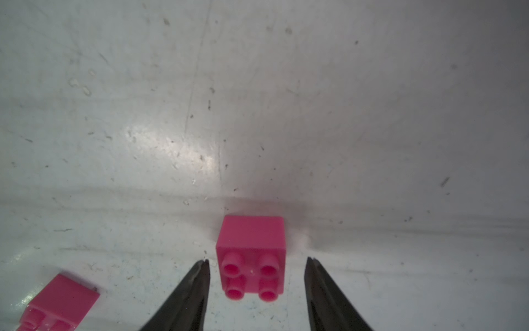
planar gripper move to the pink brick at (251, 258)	0.003 meters to the left, 0.017 meters up
